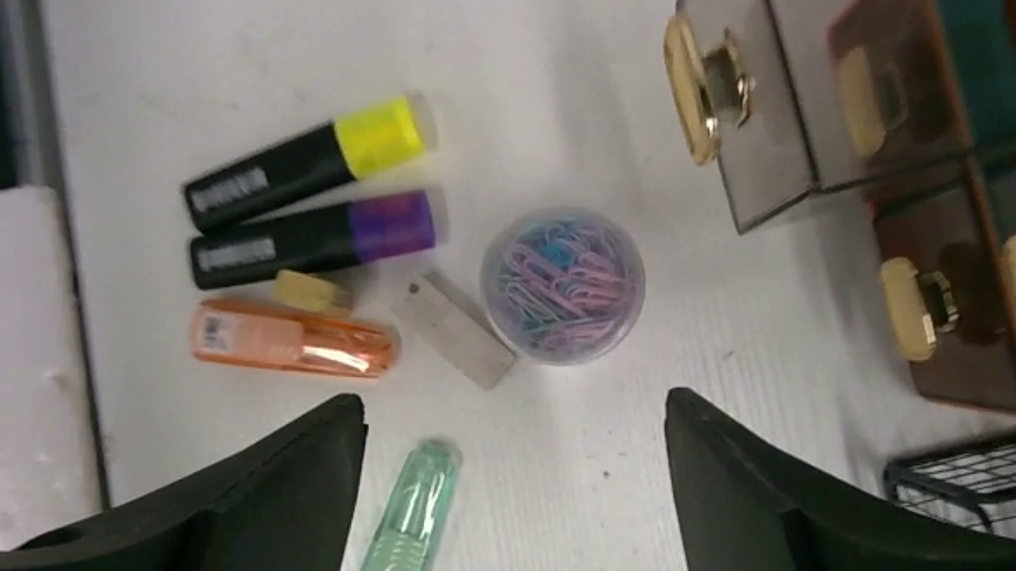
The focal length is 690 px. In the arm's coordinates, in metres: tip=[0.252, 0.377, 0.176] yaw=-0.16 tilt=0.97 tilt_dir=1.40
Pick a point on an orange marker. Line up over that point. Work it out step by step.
Orange marker: pixel (295, 340)
Where the gripper would land: (525, 395)
Offset right in the image ≈ -0.095 m
Offset up in the image ≈ 0.025 m
Image right, in the arm's axes = (cos(yaw), sin(yaw)) = (cos(-0.16), sin(-0.16)) = (0.987, -0.159)
Image up, in the arm's axes = (-sin(yaw), cos(yaw)) = (0.159, 0.987)
Move = offset right × image right + offset up × image up = -0.095 × (0.987, -0.159) + 0.025 × (0.159, 0.987) = (-0.090, 0.040) m
New position = tip + move = (0.252, 0.377) + (-0.090, 0.040) = (0.162, 0.417) m
Length of the move = √((-0.090)² + 0.040²) = 0.098 m
Already lined up (within 0.02 m)? 0.098 ≥ 0.02, so no
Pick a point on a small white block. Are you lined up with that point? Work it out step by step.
Small white block: pixel (462, 333)
Where the gripper would land: (525, 395)
Offset right in the image ≈ -0.026 m
Offset up in the image ≈ 0.027 m
Image right, in the arm's axes = (cos(yaw), sin(yaw)) = (cos(-0.16), sin(-0.16)) = (0.987, -0.159)
Image up, in the arm's axes = (-sin(yaw), cos(yaw)) = (0.159, 0.987)
Move = offset right × image right + offset up × image up = -0.026 × (0.987, -0.159) + 0.027 × (0.159, 0.987) = (-0.021, 0.031) m
New position = tip + move = (0.252, 0.377) + (-0.021, 0.031) = (0.231, 0.408) m
Length of the move = √((-0.021)² + 0.031²) = 0.037 m
Lined up (within 0.02 m)? 0.037 ≥ 0.02, so no
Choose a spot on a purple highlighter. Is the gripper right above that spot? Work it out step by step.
Purple highlighter: pixel (312, 237)
Where the gripper would land: (525, 395)
Offset right in the image ≈ -0.088 m
Offset up in the image ≈ 0.067 m
Image right, in the arm's axes = (cos(yaw), sin(yaw)) = (cos(-0.16), sin(-0.16)) = (0.987, -0.159)
Image up, in the arm's axes = (-sin(yaw), cos(yaw)) = (0.159, 0.987)
Move = offset right × image right + offset up × image up = -0.088 × (0.987, -0.159) + 0.067 × (0.159, 0.987) = (-0.076, 0.080) m
New position = tip + move = (0.252, 0.377) + (-0.076, 0.080) = (0.176, 0.457) m
Length of the move = √((-0.076)² + 0.080²) = 0.110 m
Lined up (within 0.02 m)? 0.110 ≥ 0.02, so no
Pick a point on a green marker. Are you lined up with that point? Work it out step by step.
Green marker: pixel (400, 544)
Where the gripper would land: (525, 395)
Offset right in the image ≈ -0.052 m
Offset up in the image ≈ -0.060 m
Image right, in the arm's axes = (cos(yaw), sin(yaw)) = (cos(-0.16), sin(-0.16)) = (0.987, -0.159)
Image up, in the arm's axes = (-sin(yaw), cos(yaw)) = (0.159, 0.987)
Move = offset right × image right + offset up × image up = -0.052 × (0.987, -0.159) + (-0.060) × (0.159, 0.987) = (-0.061, -0.051) m
New position = tip + move = (0.252, 0.377) + (-0.061, -0.051) = (0.191, 0.326) m
Length of the move = √((-0.061)² + (-0.051)²) = 0.080 m
Lined up (within 0.02 m)? 0.080 ≥ 0.02, so no
